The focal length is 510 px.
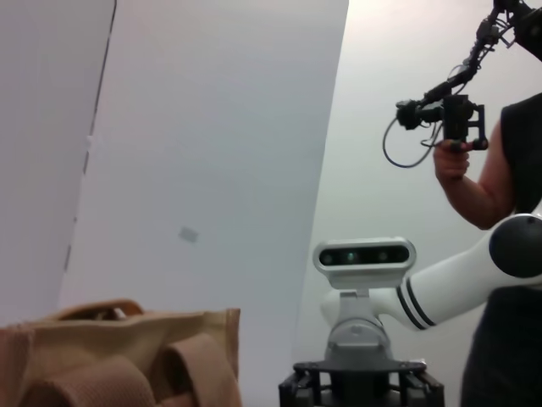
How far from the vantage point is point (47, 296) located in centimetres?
83.5

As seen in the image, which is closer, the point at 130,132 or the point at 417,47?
the point at 130,132

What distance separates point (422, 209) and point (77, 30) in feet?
5.36

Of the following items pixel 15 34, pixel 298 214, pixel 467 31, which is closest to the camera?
pixel 15 34

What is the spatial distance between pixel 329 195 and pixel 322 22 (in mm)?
1290

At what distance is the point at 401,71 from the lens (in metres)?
2.24

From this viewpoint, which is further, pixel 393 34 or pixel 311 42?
pixel 393 34

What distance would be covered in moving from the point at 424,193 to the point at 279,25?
141.1 cm

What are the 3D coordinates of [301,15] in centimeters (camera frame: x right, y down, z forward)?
(6.1, -31.9, 86.9)

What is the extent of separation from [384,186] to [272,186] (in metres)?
1.35

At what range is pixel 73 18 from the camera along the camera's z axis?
783mm

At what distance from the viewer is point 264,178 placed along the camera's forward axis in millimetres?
857

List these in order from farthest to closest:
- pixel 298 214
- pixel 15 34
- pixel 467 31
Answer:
pixel 467 31, pixel 298 214, pixel 15 34

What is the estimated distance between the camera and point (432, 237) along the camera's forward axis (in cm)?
200.6

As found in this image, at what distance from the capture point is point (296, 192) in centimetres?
85.2

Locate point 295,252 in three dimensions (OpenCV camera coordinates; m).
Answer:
(0.049, 0.076, 0.846)

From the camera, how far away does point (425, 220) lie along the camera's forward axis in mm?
2089

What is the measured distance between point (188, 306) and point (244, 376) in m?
0.14

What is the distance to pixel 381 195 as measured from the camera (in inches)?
83.29

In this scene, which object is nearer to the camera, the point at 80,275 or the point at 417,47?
the point at 80,275

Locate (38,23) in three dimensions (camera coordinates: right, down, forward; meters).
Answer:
(-0.307, -0.247, 0.705)

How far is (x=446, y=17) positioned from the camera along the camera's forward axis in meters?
2.26

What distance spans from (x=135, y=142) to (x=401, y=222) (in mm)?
1477
